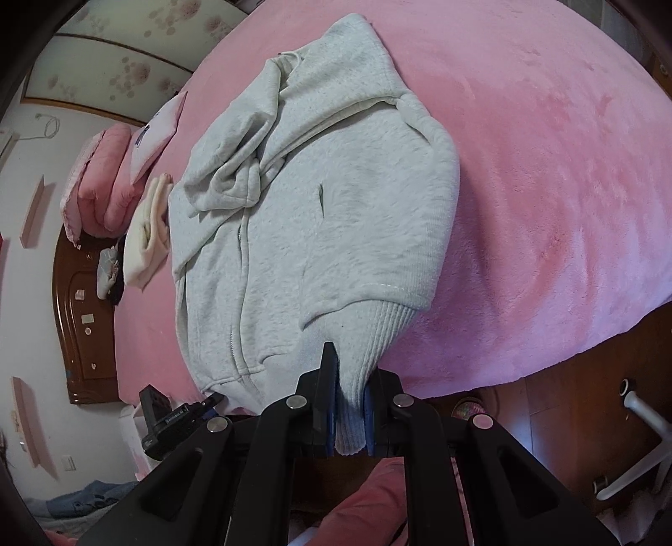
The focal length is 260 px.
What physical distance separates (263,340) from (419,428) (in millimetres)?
312

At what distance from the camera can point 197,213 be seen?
1.513ft

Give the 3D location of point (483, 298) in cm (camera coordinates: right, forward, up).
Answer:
(13.3, 21.7, -1.3)

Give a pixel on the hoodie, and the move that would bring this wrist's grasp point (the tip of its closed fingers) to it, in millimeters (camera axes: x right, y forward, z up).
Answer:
(318, 201), offset (-30, 191, 142)

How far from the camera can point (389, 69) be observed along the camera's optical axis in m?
0.25

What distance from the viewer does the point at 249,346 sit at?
35.7 centimetres

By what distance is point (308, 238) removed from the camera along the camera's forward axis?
0.32 metres

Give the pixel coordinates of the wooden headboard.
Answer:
[84, 328]

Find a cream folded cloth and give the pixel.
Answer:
[147, 234]

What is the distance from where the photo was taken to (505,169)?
21.1cm

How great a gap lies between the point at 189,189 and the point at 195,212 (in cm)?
6.6

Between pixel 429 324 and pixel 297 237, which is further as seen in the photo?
pixel 297 237

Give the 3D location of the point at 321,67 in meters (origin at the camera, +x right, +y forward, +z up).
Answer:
(-0.032, 0.303, 0.344)

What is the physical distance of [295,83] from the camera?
0.34 meters

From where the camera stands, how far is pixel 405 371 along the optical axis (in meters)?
0.25

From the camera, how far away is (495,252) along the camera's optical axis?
21.4cm

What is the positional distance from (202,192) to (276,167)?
158mm

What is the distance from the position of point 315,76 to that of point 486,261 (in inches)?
14.71

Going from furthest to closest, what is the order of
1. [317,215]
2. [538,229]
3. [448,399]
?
1. [448,399]
2. [317,215]
3. [538,229]

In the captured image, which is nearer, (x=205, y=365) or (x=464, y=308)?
(x=464, y=308)
